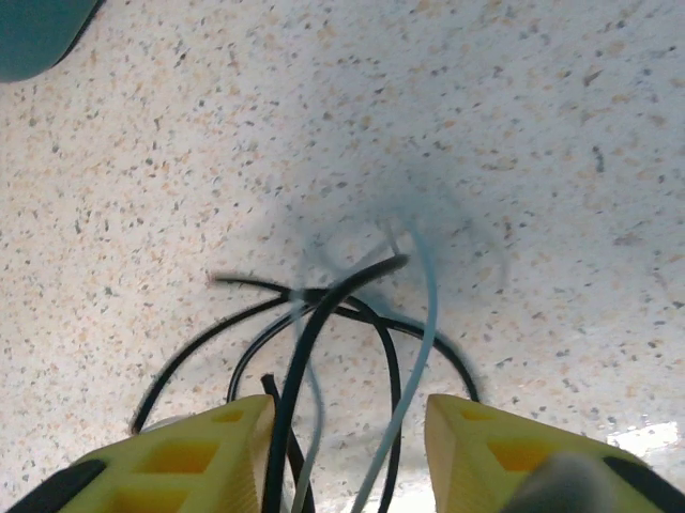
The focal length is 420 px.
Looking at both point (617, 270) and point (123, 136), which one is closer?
point (617, 270)

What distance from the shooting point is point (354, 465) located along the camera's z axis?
153 mm

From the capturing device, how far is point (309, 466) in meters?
0.155

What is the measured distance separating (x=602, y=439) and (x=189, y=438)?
12.4cm

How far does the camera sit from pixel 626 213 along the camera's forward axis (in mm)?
123

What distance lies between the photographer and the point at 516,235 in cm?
13.2

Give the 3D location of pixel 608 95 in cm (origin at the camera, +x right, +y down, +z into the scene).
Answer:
(7.8, -4.9, 12.2)

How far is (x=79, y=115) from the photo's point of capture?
17.8 centimetres

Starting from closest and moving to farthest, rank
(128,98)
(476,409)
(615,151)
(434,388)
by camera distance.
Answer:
1. (476,409)
2. (615,151)
3. (434,388)
4. (128,98)

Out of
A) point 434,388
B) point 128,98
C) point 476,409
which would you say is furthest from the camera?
point 128,98

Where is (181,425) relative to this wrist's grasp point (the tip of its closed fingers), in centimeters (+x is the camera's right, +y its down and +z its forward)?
(-3.1, -0.5, -1.8)

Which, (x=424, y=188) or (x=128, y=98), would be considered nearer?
(x=424, y=188)

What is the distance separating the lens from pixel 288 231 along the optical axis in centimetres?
15.4

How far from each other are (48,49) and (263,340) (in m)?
0.143

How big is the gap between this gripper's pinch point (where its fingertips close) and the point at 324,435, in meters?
0.071

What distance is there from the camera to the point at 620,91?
0.397ft

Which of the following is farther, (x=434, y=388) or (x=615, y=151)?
(x=434, y=388)

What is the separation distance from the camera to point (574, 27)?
123mm

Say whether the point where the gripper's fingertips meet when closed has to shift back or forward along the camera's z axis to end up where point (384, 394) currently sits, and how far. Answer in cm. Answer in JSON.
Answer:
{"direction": "forward", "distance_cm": 5.5}

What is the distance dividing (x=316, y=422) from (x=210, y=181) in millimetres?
101

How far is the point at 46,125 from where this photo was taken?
184mm

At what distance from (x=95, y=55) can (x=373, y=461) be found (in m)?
0.197

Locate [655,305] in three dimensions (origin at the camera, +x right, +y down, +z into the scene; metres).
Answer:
(0.092, 0.013, 0.122)

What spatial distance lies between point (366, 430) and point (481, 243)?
7.8 centimetres

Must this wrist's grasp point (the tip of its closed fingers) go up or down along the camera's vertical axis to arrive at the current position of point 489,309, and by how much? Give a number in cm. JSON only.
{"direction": "up", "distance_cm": 1.9}

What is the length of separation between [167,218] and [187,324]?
44 millimetres

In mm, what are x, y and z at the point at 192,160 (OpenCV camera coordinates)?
(-60, -39, 164)
